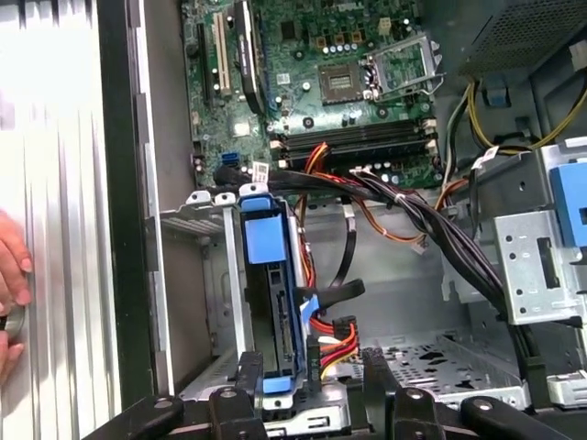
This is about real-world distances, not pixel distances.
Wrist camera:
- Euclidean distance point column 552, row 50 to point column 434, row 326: 267 mm
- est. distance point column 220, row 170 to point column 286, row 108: 106 mm
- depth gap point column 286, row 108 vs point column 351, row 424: 182 mm
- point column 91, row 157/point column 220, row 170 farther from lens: point column 91, row 157
